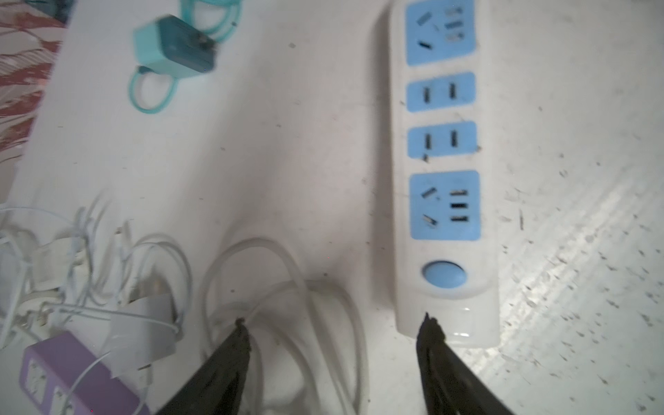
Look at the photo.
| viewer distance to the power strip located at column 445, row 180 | 12.4 centimetres. |
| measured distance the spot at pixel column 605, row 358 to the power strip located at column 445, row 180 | 12.4 centimetres. |
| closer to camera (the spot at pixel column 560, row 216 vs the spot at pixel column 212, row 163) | The spot at pixel column 560, row 216. |
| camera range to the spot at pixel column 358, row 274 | 16.7 centimetres. |
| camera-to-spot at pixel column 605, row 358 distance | 12.5 centimetres. |
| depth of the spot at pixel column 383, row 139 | 16.3 centimetres. |
